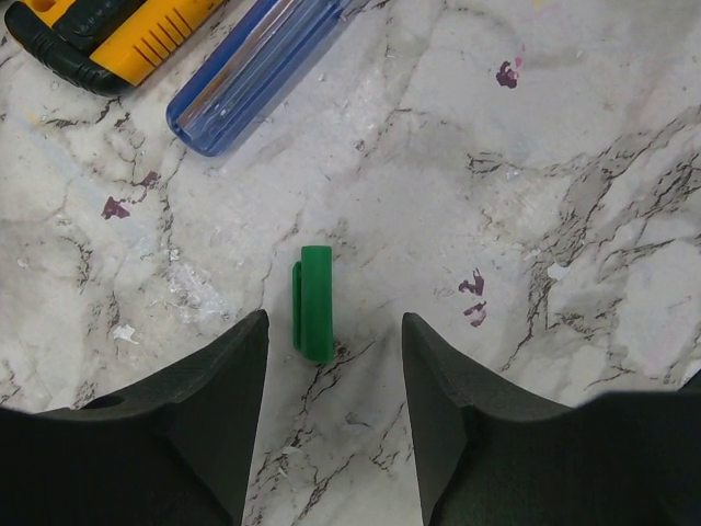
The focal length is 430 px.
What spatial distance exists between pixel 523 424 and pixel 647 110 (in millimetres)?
170

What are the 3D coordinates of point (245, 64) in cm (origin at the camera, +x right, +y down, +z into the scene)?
(-3.5, -6.6, 13.7)

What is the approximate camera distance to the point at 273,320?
0.162m

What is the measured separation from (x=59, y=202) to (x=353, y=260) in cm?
10.8

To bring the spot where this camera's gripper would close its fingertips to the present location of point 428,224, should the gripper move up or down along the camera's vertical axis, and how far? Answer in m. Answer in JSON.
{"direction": "up", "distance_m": 0.035}

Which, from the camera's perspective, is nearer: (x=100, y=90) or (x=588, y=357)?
(x=100, y=90)

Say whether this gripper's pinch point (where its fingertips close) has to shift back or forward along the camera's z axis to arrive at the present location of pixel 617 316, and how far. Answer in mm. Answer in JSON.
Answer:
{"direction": "forward", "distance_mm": 20}

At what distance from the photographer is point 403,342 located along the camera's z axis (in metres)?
0.145

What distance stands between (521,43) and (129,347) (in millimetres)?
185

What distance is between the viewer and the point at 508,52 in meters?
0.157

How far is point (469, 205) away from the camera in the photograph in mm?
162

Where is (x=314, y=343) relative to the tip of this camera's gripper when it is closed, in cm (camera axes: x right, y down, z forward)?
(-0.7, 0.8, 0.2)

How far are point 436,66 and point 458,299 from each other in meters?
0.087

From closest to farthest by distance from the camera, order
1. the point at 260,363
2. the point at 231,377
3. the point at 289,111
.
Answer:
the point at 231,377 < the point at 260,363 < the point at 289,111

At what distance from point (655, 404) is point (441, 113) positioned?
0.141 m

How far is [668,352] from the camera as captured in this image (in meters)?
0.171

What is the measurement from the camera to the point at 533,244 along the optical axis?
0.164 metres

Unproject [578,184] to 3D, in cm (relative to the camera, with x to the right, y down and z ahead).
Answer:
(8.6, -3.2, 16.3)

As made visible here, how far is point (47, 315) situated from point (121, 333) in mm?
27

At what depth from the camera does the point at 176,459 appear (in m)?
0.072

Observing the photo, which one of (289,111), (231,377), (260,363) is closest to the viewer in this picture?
(231,377)

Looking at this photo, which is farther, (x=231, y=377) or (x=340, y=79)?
(x=340, y=79)

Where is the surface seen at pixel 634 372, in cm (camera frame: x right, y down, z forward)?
(11.3, 4.2, 17.1)

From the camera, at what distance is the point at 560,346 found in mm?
169

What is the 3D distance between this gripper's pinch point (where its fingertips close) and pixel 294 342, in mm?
20

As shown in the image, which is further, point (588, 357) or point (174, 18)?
point (588, 357)

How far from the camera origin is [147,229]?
0.512ft
